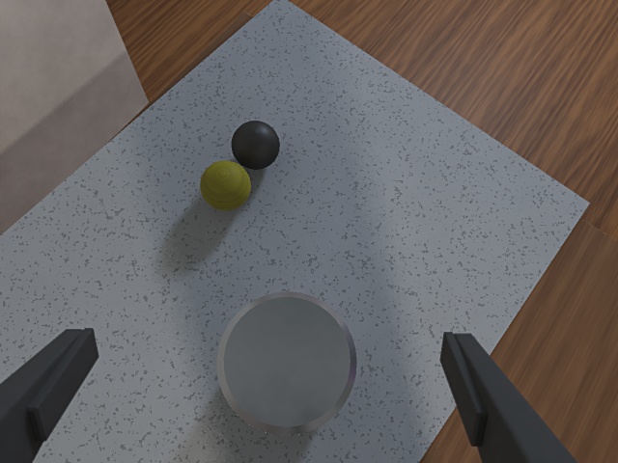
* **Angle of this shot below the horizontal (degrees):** 69
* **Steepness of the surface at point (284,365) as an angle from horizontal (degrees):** 0
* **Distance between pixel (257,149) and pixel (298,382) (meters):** 0.198
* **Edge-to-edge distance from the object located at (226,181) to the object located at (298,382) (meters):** 0.095
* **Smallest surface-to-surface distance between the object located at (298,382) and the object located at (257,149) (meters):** 0.127
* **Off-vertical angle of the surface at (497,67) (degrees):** 90
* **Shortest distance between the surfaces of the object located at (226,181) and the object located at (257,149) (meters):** 0.004
